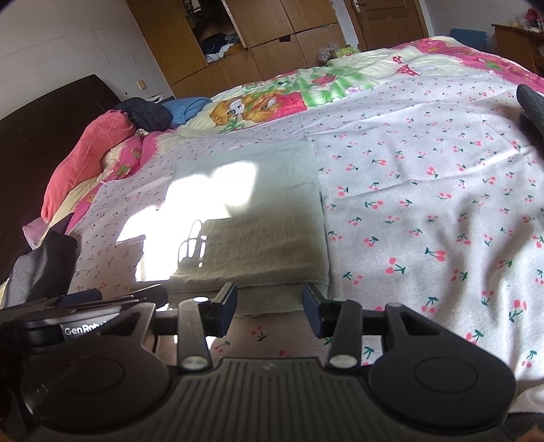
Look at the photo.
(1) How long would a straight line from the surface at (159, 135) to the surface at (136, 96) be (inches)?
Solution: approx. 47.7 in
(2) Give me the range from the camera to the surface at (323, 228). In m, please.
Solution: approx. 0.208 m
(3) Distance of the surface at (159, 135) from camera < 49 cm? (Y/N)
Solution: N
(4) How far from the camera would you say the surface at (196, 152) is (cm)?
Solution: approx. 51.3 cm
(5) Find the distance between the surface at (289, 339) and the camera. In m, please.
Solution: approx. 0.157 m
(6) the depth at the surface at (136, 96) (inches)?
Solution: approx. 61.8 in
